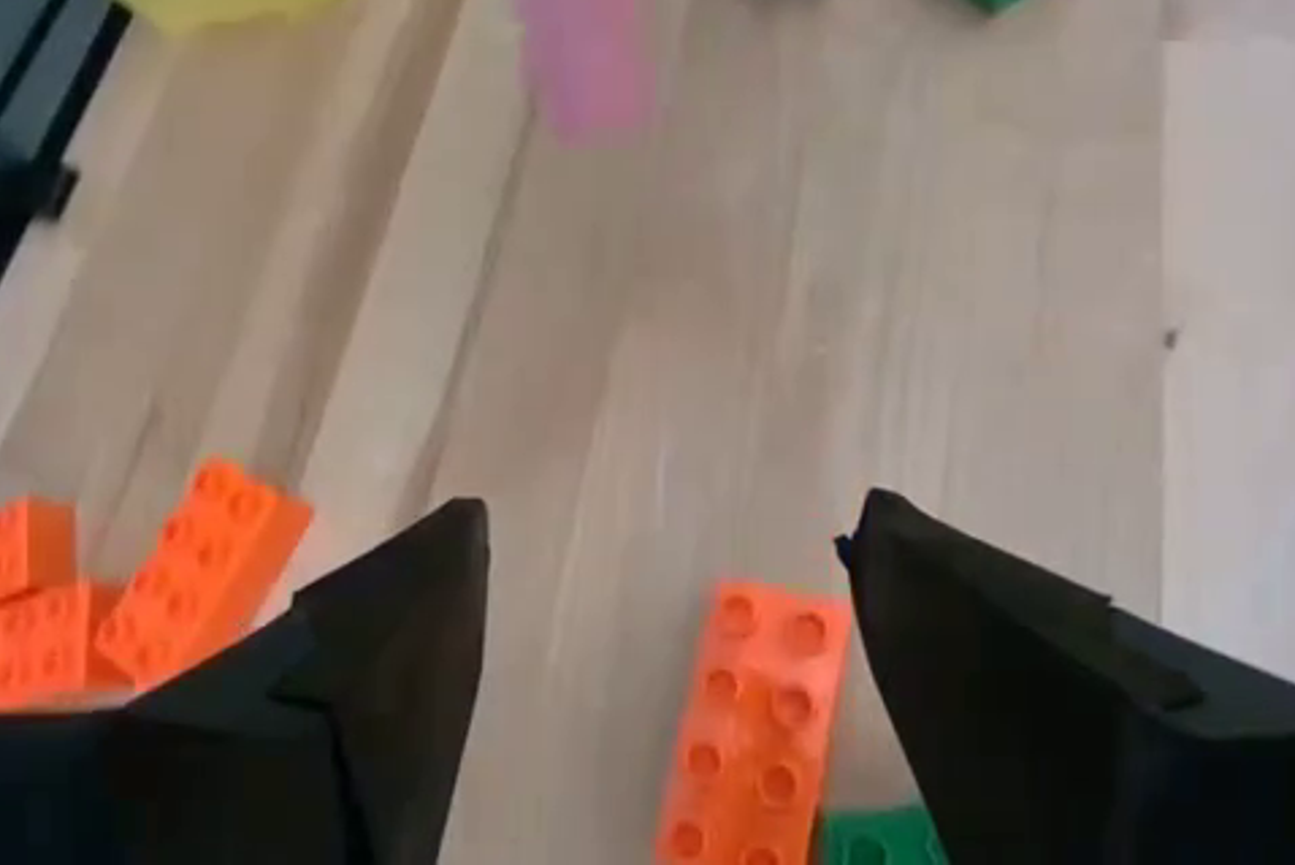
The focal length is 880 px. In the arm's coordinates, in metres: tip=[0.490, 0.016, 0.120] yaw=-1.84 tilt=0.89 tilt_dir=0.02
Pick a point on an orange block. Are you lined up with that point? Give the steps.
Orange block: pixel (757, 719)
Where the gripper would land if lowered vertically: (788, 662)
Gap right in the picture ≈ -0.008 m
Gap up in the picture ≈ -0.012 m
Picture right, in the arm's axes = (cos(yaw), sin(yaw)) = (cos(-1.84), sin(-1.84)) = (-0.266, -0.964)
Picture up, in the arm's axes = (-sin(yaw), cos(yaw)) = (0.964, -0.266)
Move = gap right × picture right + gap up × picture up = -0.008 × (-0.266, -0.964) + (-0.012) × (0.964, -0.266) = (-0.009, 0.011) m
Target = tip + move = (0.490, 0.016) + (-0.009, 0.011) = (0.481, 0.027) m
Distance to move = √((-0.009)² + 0.011²) = 0.014 m
Lined up (within 0.02 m)? 0.014 < 0.02, so yes
